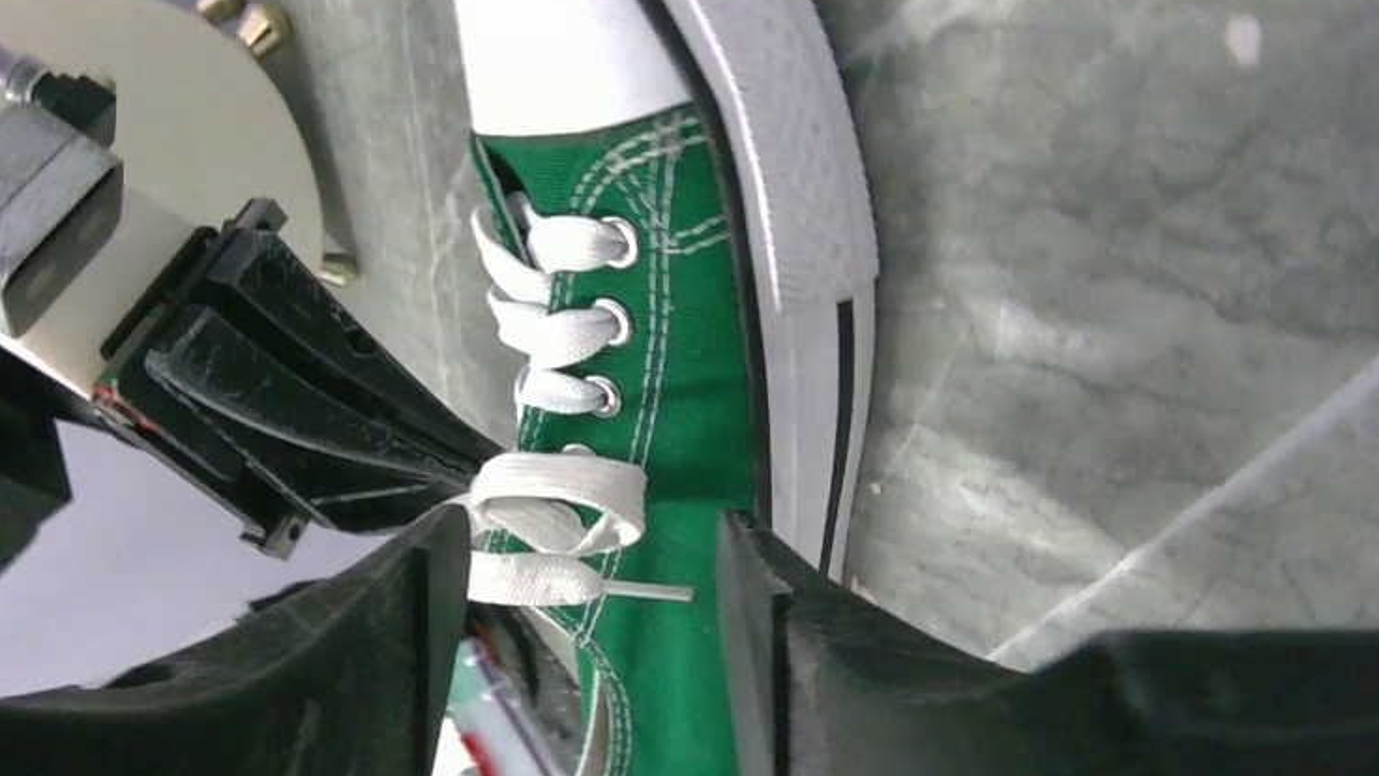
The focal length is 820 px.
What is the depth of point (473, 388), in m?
0.411
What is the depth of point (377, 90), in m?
0.363
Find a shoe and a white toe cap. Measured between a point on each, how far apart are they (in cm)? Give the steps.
Shoe: at (673, 231), depth ~ 13.7 cm
White toe cap: at (568, 68), depth ~ 13.4 cm
Offset in the image plane ~ 3.2 cm
Depth offset = 13.7 - 13.4 = 0.3 cm
Total distance = sqrt(offset in the image plane**2 + depth offset**2) = sqrt(3.2**2 + 0.3**2) = 3.2 cm
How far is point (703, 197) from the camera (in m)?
0.132
